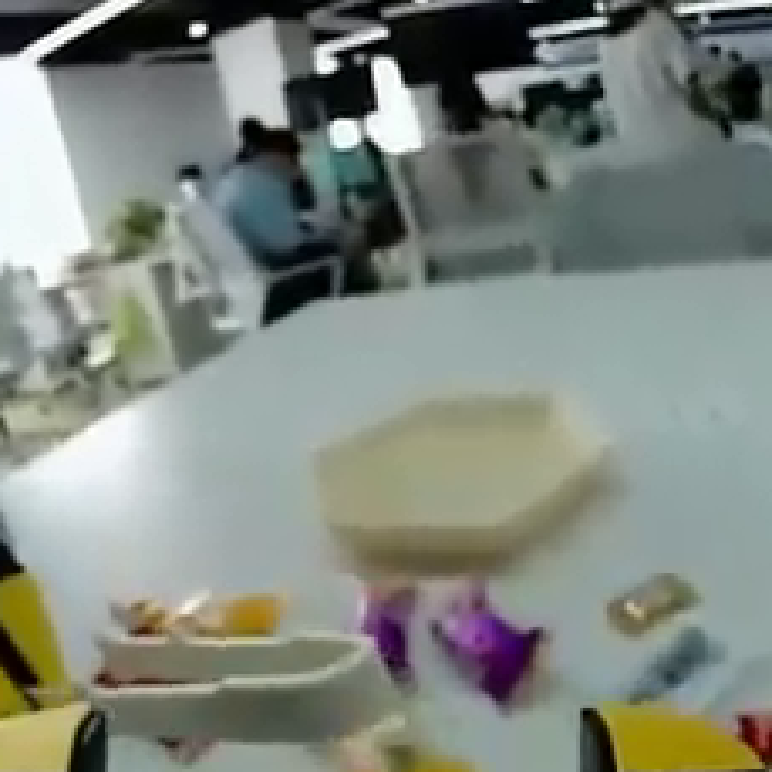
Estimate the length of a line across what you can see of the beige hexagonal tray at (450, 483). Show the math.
Real size ≈ 19.6 cm
Edges: (315, 483), (595, 483)
Size in pixels = 595 − 315 = 280 px
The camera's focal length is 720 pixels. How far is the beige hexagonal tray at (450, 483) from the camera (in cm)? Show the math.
Depth = focal length × real size ÷ size in pixels = 720 × 19.6 ÷ 280 = 50.4 cm
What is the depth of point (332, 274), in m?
2.570
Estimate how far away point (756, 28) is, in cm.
503.0
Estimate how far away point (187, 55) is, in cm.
621.5
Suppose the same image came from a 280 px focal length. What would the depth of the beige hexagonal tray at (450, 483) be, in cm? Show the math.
Depth = focal length × real size ÷ size in pixels = 280 × 19.6 ÷ 280 = 19.6 cm
